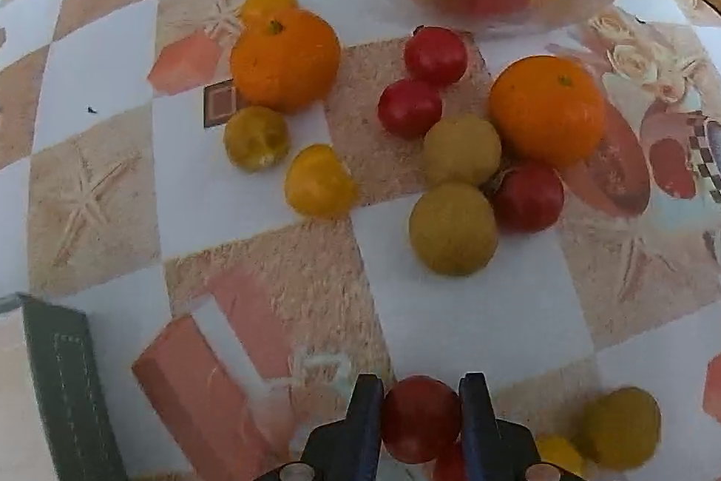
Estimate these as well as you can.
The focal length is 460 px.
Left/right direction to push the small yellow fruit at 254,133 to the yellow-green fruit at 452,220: right.
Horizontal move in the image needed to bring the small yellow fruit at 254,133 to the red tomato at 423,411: right.
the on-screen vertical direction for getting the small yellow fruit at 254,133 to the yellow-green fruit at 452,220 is down
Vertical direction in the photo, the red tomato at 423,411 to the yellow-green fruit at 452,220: up.
